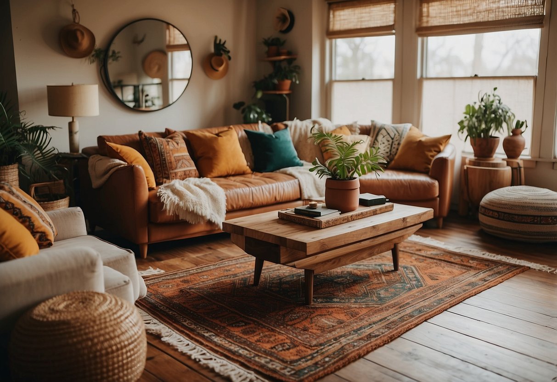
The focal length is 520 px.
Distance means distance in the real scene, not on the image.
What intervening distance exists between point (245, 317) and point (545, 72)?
141 inches

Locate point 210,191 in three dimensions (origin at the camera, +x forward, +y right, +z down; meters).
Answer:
(3.97, -0.52, 0.01)

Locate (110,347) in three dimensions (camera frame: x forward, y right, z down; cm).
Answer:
(180, -58, 54)

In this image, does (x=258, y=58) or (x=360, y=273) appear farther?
(x=258, y=58)

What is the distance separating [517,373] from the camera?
2.15 meters

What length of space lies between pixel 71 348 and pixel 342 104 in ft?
15.9

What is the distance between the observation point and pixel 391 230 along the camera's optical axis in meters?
3.17

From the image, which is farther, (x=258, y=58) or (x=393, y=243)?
(x=258, y=58)

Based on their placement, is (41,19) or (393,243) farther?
(41,19)

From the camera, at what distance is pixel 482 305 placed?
289 cm

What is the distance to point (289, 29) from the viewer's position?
6078 millimetres

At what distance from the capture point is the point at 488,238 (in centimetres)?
431

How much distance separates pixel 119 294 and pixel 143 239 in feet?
5.03

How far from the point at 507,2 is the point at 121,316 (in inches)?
176

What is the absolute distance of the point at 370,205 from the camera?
3.35 metres

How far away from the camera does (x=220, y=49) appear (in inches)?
230

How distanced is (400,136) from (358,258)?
7.72ft

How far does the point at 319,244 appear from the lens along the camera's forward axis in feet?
8.81

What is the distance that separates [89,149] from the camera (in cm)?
430

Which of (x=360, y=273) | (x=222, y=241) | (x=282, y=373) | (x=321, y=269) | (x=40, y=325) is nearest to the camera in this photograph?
(x=40, y=325)

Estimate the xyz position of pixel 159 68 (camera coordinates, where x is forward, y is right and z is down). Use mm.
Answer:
(5352, -1229, -1260)

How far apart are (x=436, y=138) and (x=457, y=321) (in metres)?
2.51

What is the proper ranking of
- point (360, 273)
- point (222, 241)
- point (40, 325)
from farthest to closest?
1. point (222, 241)
2. point (360, 273)
3. point (40, 325)
